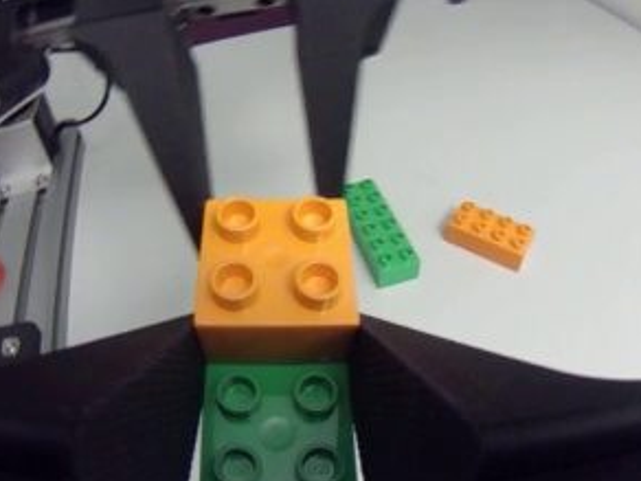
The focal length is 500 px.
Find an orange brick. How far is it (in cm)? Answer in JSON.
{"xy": [275, 286], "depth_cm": 9.8}
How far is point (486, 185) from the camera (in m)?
0.417
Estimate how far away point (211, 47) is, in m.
0.693
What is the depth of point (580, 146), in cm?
44.7
